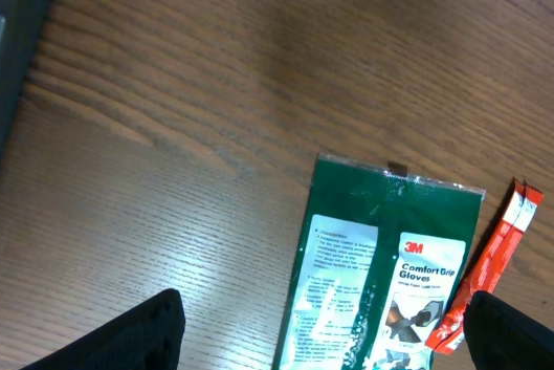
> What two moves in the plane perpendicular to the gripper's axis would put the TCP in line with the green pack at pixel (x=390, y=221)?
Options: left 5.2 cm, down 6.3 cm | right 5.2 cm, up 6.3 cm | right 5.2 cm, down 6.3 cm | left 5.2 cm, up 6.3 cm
right 5.2 cm, down 6.3 cm
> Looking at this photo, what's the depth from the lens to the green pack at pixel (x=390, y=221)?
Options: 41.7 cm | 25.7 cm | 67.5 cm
25.7 cm
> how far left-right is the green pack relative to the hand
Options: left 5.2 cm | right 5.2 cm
right 5.2 cm
